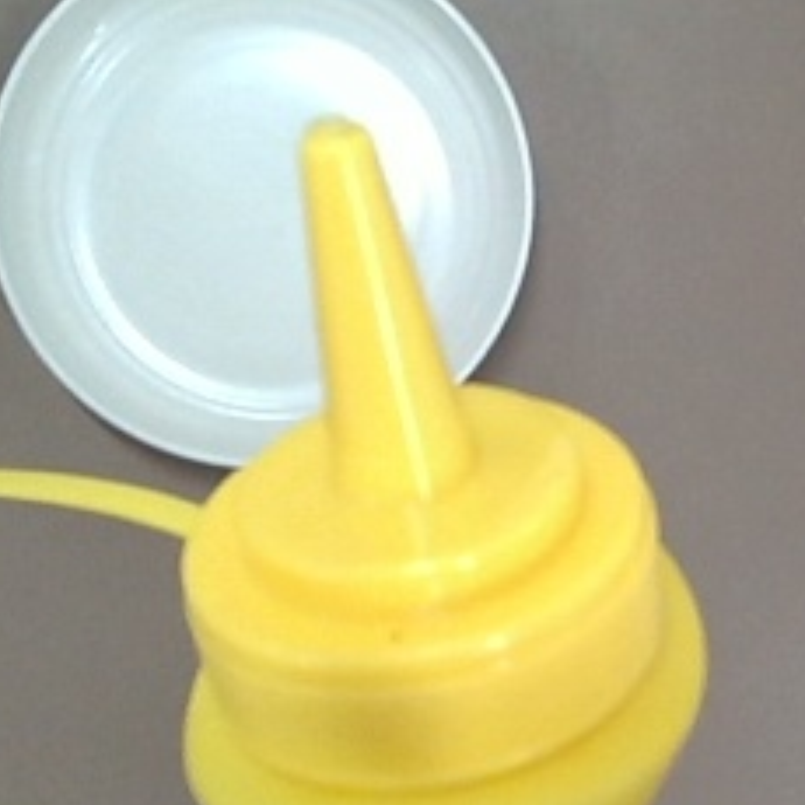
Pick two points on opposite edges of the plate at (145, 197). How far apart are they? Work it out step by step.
Physical size: about 19.8 cm
Edges: (2, 278), (504, 82)
Size in pixels = sqrt((504 - 2)^2 + (278 - 82)^2) = 539 px
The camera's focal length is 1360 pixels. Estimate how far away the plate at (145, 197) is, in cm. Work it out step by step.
Depth = focal length * physical size / size in pixels = 1360 * 19.8 / 539 = 50.0 cm
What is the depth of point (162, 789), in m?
0.536
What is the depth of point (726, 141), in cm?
53.6
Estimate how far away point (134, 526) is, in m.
0.527
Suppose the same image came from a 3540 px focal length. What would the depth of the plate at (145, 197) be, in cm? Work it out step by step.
Depth = focal length * physical size / size in pixels = 3540 * 19.8 / 539 = 130.0 cm
